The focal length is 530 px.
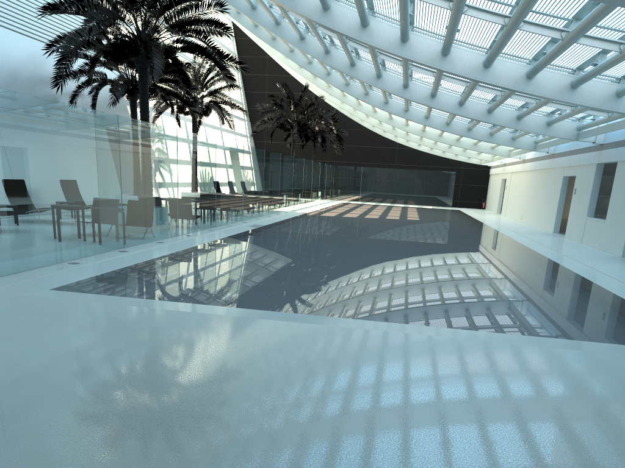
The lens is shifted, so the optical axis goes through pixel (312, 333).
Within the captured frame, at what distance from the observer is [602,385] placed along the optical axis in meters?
4.83

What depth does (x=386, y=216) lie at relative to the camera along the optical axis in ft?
90.5

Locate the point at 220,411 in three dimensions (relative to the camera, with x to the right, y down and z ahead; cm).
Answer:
(-67, 57, 388)

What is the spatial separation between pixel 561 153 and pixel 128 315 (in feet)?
69.4

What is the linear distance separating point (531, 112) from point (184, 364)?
14.8 metres

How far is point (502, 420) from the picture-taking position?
3983 mm

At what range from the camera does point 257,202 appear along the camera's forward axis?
21033 mm

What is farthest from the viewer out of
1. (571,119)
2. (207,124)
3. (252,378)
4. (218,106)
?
(207,124)

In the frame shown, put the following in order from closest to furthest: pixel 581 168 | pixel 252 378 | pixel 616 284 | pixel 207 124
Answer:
pixel 252 378, pixel 616 284, pixel 581 168, pixel 207 124

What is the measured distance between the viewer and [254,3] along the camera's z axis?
17.5m

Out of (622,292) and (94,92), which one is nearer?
(622,292)

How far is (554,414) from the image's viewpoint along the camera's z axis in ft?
13.6

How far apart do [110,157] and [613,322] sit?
9.32m

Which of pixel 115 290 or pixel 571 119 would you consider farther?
pixel 571 119

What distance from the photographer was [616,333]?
6.87 metres

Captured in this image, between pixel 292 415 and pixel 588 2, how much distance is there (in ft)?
26.6

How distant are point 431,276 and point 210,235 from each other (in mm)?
6969

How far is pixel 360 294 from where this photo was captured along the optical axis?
835 cm

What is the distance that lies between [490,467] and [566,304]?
238 inches

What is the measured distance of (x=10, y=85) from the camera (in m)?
16.7

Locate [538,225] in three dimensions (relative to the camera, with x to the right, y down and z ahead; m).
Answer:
(10.42, -4.94, 24.52)

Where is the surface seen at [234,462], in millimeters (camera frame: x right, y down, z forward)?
(-472, 780, 3203)

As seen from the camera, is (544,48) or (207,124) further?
(207,124)
